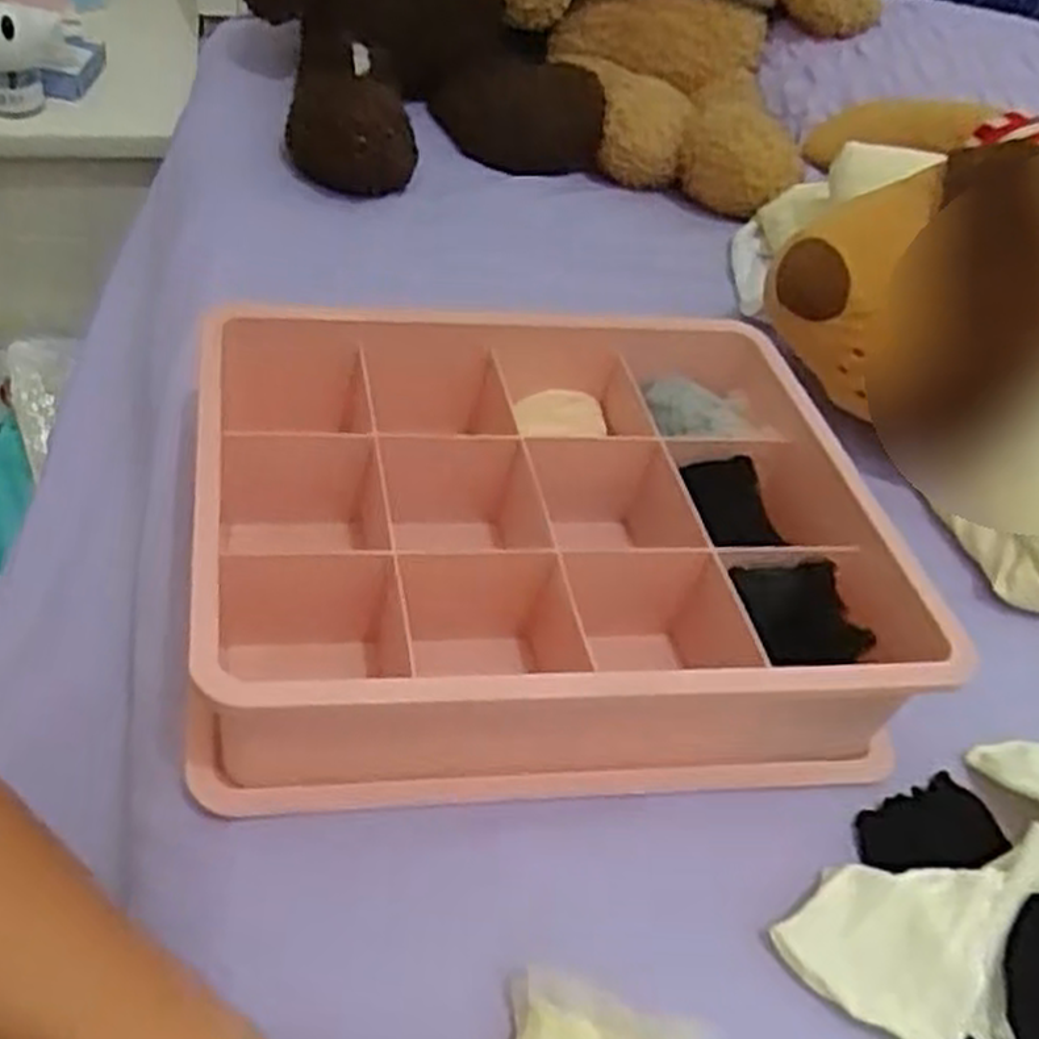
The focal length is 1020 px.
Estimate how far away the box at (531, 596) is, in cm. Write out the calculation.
Endpoints: (185, 640), (971, 645)
True size ≈ 35.3 cm
Size in pixels = √((971 − 185)² + (645 − 640)²) = 786 px
Depth = focal length × true size ÷ size in pixels = 1020 × 35.3 ÷ 786 = 45.8 cm
